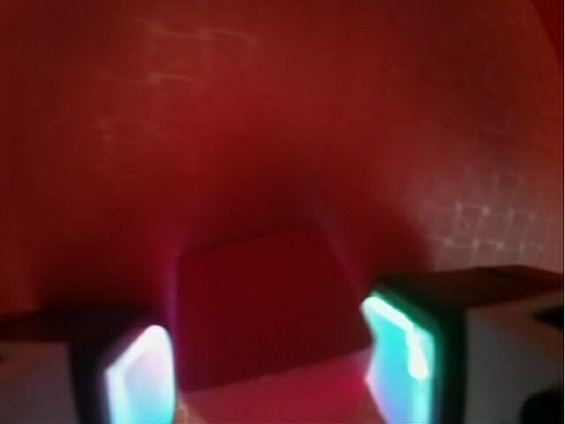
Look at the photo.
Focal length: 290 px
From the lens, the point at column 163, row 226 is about 0.066 m away.
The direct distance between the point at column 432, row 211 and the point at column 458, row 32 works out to 0.044 m.
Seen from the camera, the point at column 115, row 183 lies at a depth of 0.062 m.
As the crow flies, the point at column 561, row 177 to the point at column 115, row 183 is 0.126 m.
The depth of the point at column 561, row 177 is 0.081 m.
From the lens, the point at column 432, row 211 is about 0.076 m away.
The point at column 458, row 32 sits 0.064 m from the camera.
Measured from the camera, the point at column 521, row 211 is 0.081 m away.
